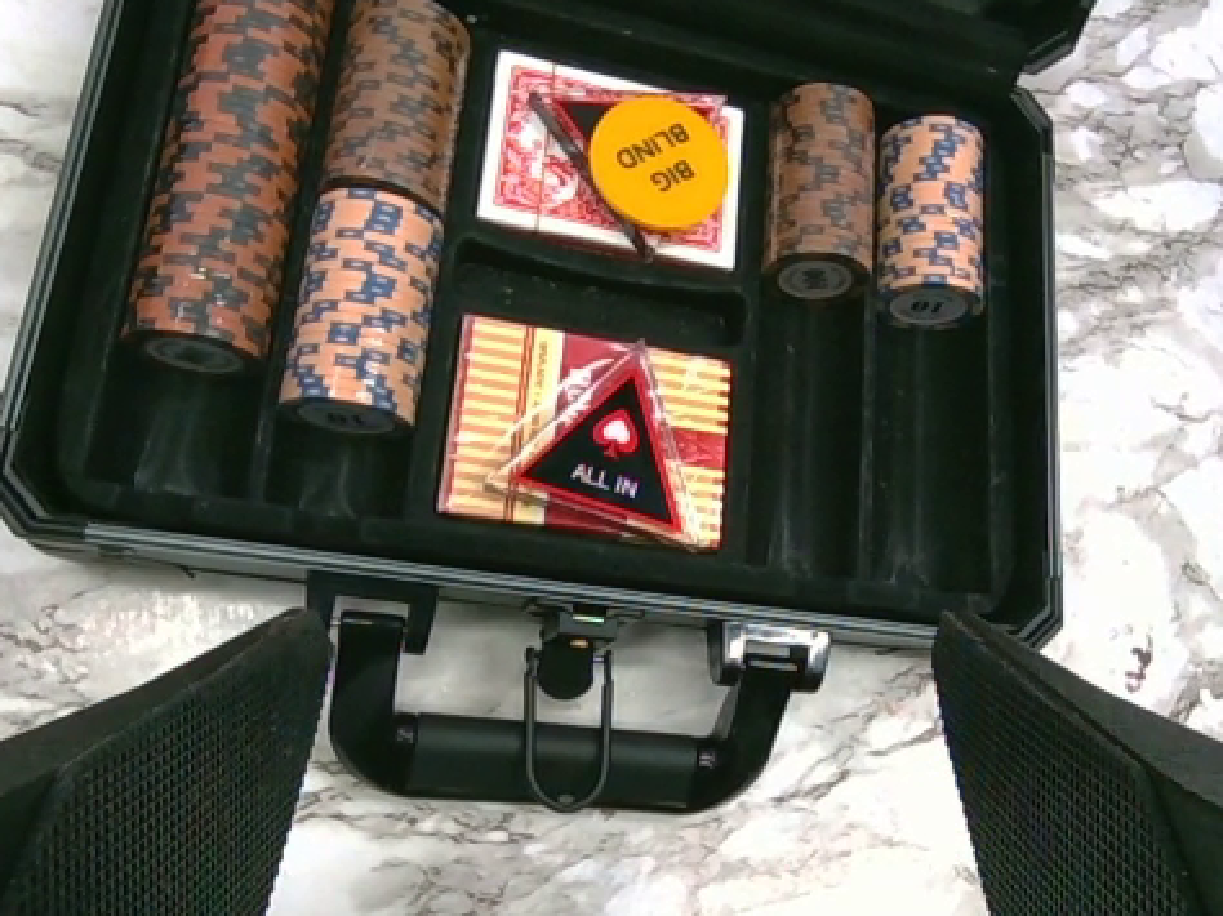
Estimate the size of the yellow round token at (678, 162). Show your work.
True size ≈ 4.7 cm
Opposite edges: (592, 162), (726, 162)
Size in pixels = 726 − 592 = 134 px
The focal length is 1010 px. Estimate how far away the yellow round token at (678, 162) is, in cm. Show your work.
Distance from the camera = focal length × true size / size in pixels = 1010 × 4.7 / 134 = 35.4 cm
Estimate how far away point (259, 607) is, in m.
0.311
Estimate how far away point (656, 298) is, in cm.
36.2
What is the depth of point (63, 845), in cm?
8.5
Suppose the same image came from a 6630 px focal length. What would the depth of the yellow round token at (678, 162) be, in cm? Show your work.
Distance from the camera = focal length × true size / size in pixels = 6630 × 4.7 / 134 = 232.5 cm
